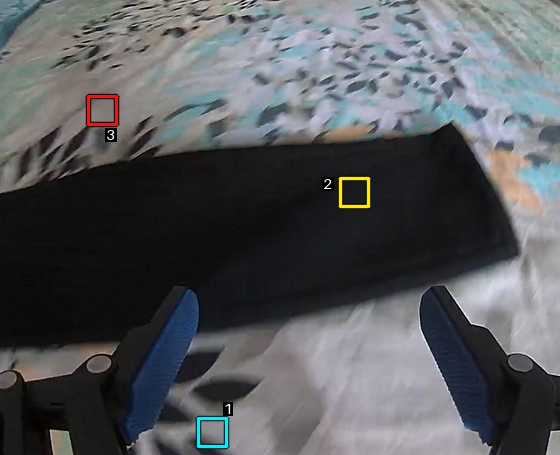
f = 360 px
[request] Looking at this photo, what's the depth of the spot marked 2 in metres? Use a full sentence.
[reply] From the viewpoint of this photo, the spot marked 2 is 0.254 metres away.
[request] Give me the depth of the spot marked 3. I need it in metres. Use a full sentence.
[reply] The picture puts the spot marked 3 at a depth of 0.370 metres.
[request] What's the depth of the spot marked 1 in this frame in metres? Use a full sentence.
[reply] The spot marked 1 appears at a camera distance of 0.175 metres.
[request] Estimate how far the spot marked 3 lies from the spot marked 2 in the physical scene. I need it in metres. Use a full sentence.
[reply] In the real scene, the spot marked 2 and the spot marked 3 are separated by 0.312 metres, point to point.
